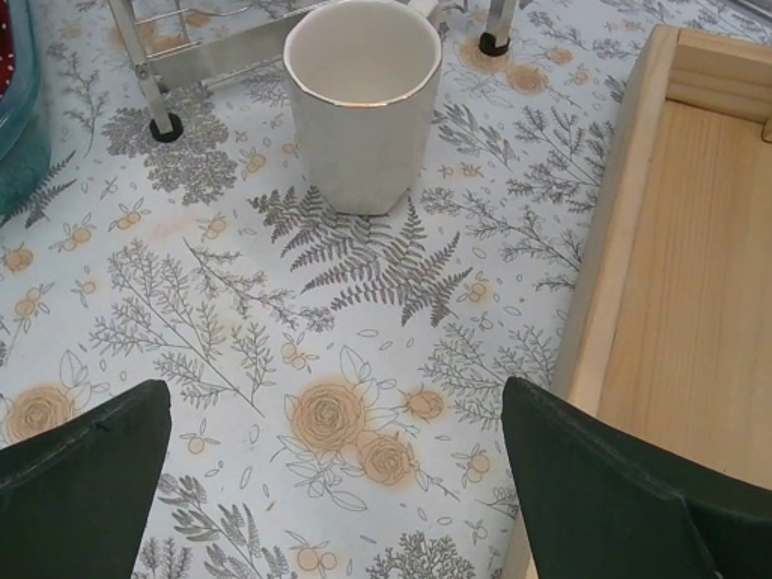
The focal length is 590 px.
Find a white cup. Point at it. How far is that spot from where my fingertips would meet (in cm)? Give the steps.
Where the fingertips would meet: pixel (335, 394), depth ≈ 14.9 cm
White cup: pixel (361, 59), depth ≈ 33.9 cm
Ahead = object depth - fingertip depth = 33.9 - 14.9 = 19.0 cm
Right of the fingertips ≈ 1.4 cm
Down from the fingertips ≈ -16.8 cm
Total distance = sqrt(ahead^2 + right^2 + down^2) = sqrt(19.0^2 + 1.4^2 + (-16.8)^2) = 25.4 cm
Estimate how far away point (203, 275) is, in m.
0.384
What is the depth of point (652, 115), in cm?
36.2
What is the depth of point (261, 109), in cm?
44.5
